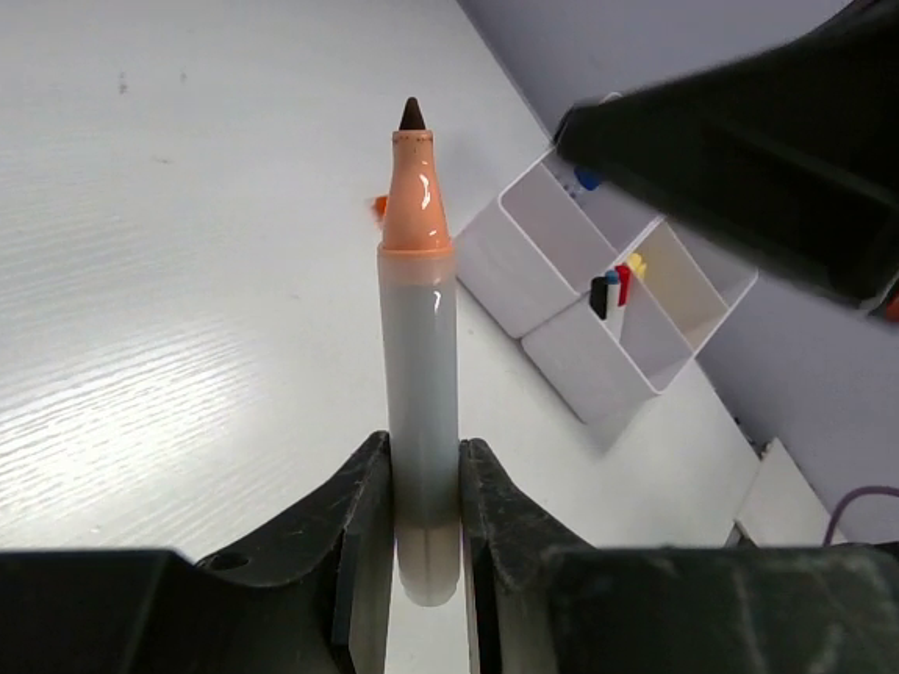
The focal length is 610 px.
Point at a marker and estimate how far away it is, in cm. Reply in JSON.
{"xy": [415, 247], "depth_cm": 10.7}
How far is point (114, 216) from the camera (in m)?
0.314
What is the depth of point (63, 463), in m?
0.252
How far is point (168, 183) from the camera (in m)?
0.343
